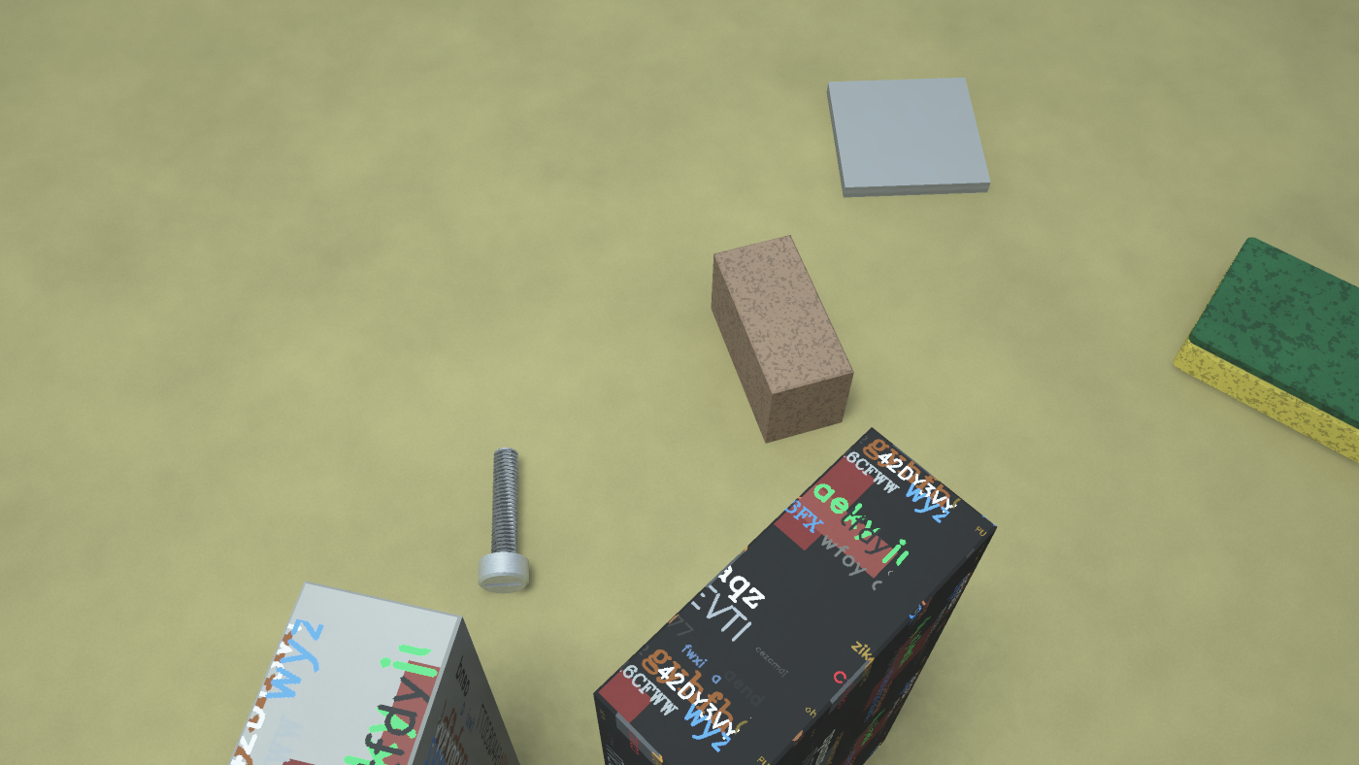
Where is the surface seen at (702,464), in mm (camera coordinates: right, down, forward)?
(9, 33, 498)

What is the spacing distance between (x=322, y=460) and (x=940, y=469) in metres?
0.250

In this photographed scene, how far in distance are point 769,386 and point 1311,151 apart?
31.6cm

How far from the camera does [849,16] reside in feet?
2.092

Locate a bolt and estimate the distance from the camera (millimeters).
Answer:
[504,553], 456 millimeters

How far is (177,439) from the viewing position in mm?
502

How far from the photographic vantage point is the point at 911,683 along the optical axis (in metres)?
0.375

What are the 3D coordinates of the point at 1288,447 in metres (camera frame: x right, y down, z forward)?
(0.250, 0.027, 0.504)

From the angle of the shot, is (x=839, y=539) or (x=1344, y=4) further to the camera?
(x=1344, y=4)

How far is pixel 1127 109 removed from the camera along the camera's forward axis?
1.982 feet

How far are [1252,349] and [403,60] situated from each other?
1.373 ft

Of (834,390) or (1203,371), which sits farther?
(1203,371)

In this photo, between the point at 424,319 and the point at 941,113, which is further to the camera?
the point at 941,113

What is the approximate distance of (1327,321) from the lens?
0.506 metres

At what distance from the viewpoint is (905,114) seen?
0.591 metres

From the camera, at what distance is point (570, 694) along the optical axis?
0.447m

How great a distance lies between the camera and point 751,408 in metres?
0.510

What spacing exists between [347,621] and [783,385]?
0.748 ft
